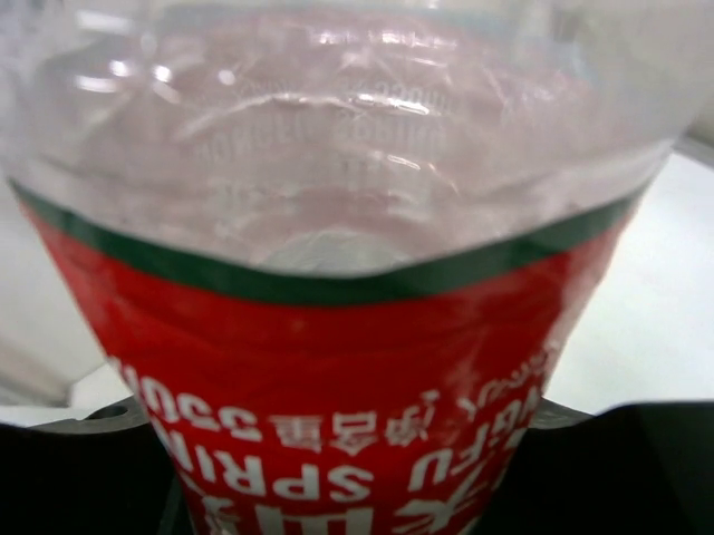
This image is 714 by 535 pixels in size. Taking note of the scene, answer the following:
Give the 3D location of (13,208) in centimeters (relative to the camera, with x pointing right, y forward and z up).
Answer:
(-44.1, 55.6, 7.9)

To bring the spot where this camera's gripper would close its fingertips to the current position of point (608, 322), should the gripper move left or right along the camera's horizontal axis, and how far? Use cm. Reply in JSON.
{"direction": "right", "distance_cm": 28.3}

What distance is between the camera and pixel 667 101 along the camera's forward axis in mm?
571

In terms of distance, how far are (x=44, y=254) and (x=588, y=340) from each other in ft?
2.314

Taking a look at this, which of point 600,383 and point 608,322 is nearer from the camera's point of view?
point 600,383

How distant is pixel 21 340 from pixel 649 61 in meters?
0.959

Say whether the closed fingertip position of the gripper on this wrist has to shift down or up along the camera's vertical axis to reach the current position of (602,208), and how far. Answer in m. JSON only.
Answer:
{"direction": "up", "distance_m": 0.098}

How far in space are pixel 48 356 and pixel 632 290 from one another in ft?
2.741

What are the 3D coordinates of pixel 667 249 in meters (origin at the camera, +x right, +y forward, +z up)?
(0.363, 0.513, 0.025)

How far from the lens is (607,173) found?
21.88 inches

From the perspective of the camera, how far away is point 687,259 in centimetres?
49.8

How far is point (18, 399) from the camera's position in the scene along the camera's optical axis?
0.665m

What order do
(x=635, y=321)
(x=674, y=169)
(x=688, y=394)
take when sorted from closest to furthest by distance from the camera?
(x=688, y=394), (x=635, y=321), (x=674, y=169)

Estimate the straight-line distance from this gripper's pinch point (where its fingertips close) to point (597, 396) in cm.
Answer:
40.3

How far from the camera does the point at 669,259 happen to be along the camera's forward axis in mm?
505

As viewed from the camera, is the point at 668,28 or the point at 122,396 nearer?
the point at 668,28

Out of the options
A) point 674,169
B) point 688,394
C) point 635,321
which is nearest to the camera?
point 688,394

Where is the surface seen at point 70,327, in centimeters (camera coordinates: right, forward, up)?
(-44.9, 67.9, -8.8)

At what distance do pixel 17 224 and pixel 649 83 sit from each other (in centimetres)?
83.7

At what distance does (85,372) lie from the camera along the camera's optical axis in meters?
0.735

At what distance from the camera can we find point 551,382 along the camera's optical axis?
0.472 m

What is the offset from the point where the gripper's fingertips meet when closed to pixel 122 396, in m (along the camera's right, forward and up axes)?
(-0.368, 0.539, -0.178)

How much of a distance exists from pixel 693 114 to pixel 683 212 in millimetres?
156

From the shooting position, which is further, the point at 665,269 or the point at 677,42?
the point at 677,42

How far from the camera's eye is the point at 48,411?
698 millimetres

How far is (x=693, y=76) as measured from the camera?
0.555 m

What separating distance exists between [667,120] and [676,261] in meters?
0.210
